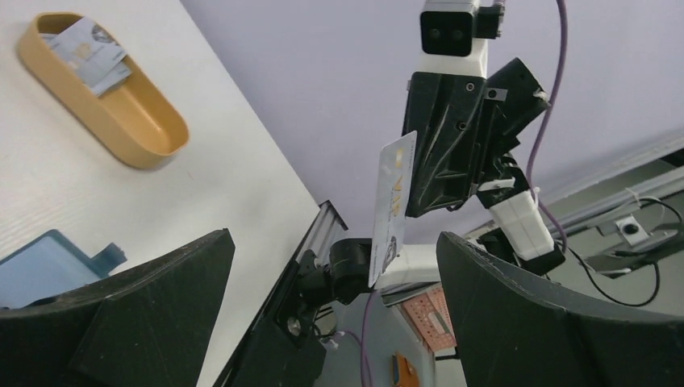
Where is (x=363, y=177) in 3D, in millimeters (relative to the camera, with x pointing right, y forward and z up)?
(39, 832, 47)

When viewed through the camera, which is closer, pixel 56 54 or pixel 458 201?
pixel 458 201

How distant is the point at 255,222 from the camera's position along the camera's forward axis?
0.59 m

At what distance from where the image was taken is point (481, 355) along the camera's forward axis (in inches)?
3.94

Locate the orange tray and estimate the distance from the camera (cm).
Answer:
[141,128], 46.2 cm

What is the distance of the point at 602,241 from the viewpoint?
78.0cm

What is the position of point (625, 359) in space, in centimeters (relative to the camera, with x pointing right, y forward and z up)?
(4.1, 5.1, -2.4)

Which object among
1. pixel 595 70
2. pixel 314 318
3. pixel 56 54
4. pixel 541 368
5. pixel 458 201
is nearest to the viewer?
pixel 541 368

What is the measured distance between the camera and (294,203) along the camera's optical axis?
738 mm

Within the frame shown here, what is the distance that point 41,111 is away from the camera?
36.1 centimetres

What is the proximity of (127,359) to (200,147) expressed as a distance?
1.717 ft

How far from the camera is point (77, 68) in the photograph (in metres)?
0.38

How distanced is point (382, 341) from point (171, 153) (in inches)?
24.06

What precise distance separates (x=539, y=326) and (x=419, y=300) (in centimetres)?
99.2

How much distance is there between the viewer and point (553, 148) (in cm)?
80.9

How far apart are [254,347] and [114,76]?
0.38 m

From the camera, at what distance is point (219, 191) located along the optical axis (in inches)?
21.59

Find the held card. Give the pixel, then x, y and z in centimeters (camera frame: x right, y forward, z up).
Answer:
[394,205], at (2.9, 21.7, -0.5)

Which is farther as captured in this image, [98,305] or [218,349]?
[218,349]
